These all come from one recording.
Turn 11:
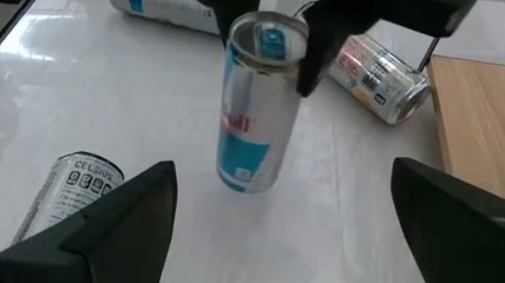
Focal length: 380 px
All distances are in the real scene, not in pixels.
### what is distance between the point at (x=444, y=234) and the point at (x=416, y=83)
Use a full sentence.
The Euclidean distance from the point at (x=444, y=234) to the point at (x=416, y=83) measures 30.1 cm.

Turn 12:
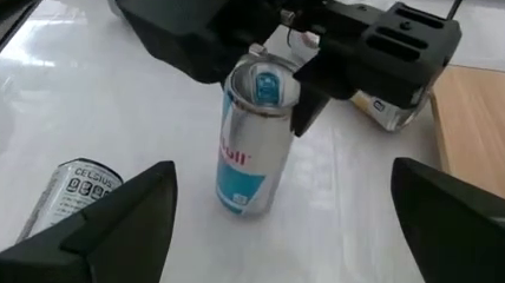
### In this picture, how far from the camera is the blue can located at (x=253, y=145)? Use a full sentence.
Relative to the camera, the blue can located at (x=253, y=145) sits at a depth of 25.0 cm.

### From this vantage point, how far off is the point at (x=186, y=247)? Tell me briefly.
The depth of the point at (x=186, y=247) is 31.4 cm.

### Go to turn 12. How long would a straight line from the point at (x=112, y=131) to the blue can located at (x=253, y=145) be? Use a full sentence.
The point at (x=112, y=131) and the blue can located at (x=253, y=145) sit about 18.9 cm from each other.

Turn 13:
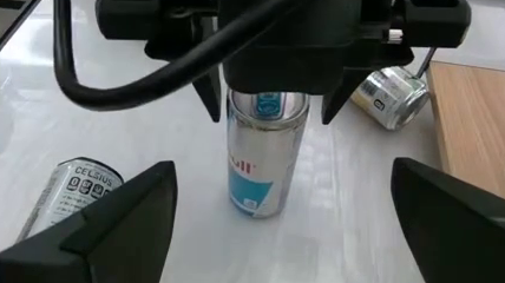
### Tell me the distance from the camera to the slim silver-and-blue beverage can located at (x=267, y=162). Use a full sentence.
The camera is separated from the slim silver-and-blue beverage can located at (x=267, y=162) by 26.1 cm.

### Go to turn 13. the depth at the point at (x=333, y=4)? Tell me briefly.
The point at (x=333, y=4) sits 12.6 cm from the camera.

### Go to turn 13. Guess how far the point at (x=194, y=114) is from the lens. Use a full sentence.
Seen from the camera, the point at (x=194, y=114) lies at a depth of 39.3 cm.

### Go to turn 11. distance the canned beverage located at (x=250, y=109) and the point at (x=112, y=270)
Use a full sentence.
distance from the canned beverage located at (x=250, y=109) to the point at (x=112, y=270) is roughly 17.4 cm

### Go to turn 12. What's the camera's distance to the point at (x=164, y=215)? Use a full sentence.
Looking through the camera, the point at (x=164, y=215) is about 9.5 cm away.

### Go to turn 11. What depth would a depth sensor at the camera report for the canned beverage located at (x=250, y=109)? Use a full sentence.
The canned beverage located at (x=250, y=109) lies at roughly 23.6 cm from the camera.

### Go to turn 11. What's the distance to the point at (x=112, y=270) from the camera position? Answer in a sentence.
The distance from the camera to the point at (x=112, y=270) comes out to 6.9 cm.

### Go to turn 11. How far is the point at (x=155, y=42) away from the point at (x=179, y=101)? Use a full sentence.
The point at (x=155, y=42) and the point at (x=179, y=101) are 10.0 cm apart.

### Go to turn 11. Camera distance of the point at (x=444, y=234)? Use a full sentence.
Looking through the camera, the point at (x=444, y=234) is about 8.4 cm away.

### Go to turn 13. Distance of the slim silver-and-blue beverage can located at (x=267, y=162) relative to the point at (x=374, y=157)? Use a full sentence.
Measured in 3D, the distance from the point at (x=374, y=157) to the slim silver-and-blue beverage can located at (x=267, y=162) is 15.6 cm.

